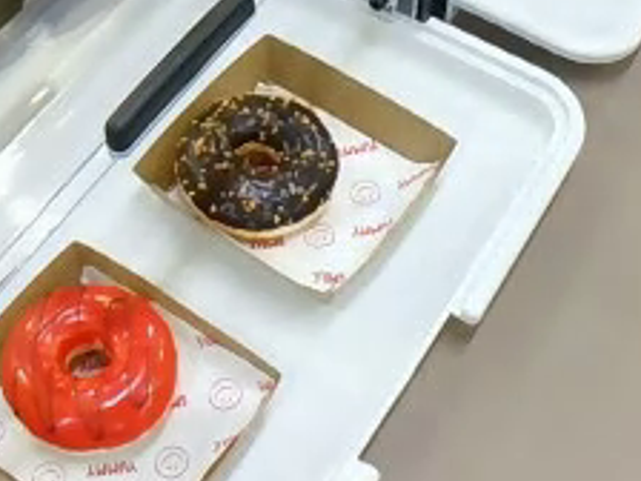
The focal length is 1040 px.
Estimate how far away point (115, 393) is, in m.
0.503
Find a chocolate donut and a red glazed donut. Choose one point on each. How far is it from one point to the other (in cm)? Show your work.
Chocolate donut: at (261, 161), depth ≈ 59.5 cm
Red glazed donut: at (90, 356), depth ≈ 52.1 cm
Difference across the image ≈ 13.2 cm
Depth difference = 59.5 - 52.1 = 7.4 cm
Total distance = √(difference across the image² + depth difference²) = √(13.2² + 7.4²) = 15.1 cm
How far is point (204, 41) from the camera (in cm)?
41.9
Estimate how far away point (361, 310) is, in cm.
56.5
